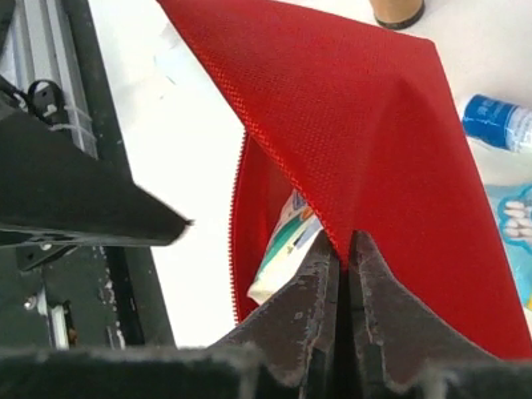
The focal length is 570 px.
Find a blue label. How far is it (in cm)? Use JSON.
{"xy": [484, 116], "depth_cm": 39.7}
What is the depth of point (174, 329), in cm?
43.6
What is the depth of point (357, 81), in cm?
16.5
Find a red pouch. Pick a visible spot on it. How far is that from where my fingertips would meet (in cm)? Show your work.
Where the fingertips would meet: pixel (343, 242), depth ≈ 14.9 cm
Red pouch: pixel (331, 83), depth ≈ 16.0 cm
Forward = object depth − fingertip depth = 16.0 − 14.9 = 1.1 cm
Right of the fingertips ≈ -0.3 cm
Down from the fingertips ≈ -4.3 cm
Straight-line distance = √(forward² + right² + down²) = √(1.1² + (-0.3)² + (-4.3)²) = 4.4 cm
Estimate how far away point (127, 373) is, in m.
0.034
